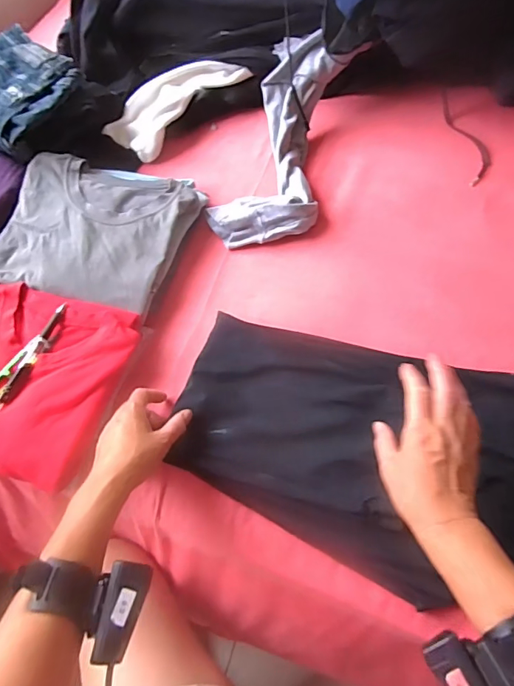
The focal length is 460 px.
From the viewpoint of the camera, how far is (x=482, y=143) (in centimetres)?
72.5

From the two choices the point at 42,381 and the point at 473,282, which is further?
the point at 473,282

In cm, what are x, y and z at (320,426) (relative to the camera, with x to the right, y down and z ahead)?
(7.4, 9.4, 53.4)

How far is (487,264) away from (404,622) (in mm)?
450

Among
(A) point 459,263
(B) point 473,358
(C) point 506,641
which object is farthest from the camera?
(A) point 459,263

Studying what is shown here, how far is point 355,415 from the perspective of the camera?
0.530m

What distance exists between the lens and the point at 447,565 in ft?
1.245

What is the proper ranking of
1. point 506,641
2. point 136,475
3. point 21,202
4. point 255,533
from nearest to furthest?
point 506,641, point 136,475, point 255,533, point 21,202

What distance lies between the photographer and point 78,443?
53.8 centimetres

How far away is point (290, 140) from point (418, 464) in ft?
1.764

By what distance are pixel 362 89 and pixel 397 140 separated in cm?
15.2

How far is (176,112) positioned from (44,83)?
209mm

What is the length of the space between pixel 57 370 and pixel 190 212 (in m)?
0.291

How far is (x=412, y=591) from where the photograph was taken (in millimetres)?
460

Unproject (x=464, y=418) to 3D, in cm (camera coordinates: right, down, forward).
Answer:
(19.6, 7.0, 43.2)

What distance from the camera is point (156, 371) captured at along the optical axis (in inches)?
23.73

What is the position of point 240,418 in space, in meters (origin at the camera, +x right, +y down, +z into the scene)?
(-0.019, 0.086, 0.549)

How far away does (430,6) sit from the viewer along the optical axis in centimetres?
61.3

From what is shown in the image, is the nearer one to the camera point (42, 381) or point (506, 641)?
point (506, 641)

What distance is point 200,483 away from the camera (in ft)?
1.755

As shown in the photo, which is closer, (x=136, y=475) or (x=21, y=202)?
(x=136, y=475)

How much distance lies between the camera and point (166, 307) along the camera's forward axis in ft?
2.149

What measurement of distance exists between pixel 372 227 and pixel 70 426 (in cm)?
49.0
